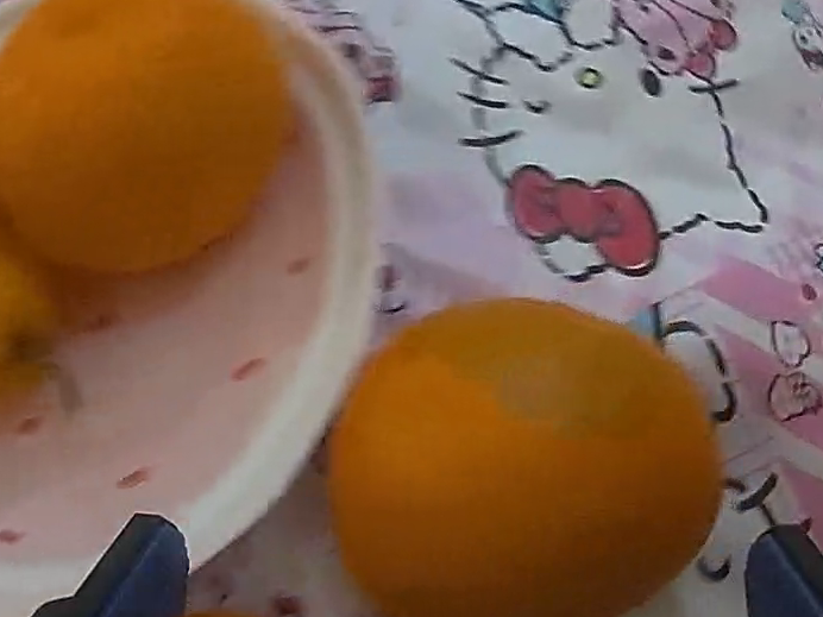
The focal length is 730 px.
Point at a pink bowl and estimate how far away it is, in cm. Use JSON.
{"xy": [196, 388], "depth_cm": 18.5}
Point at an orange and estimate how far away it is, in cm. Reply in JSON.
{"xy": [520, 468], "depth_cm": 12.3}
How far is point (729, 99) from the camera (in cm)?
20.8
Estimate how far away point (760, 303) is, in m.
0.186
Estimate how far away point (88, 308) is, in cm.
19.0
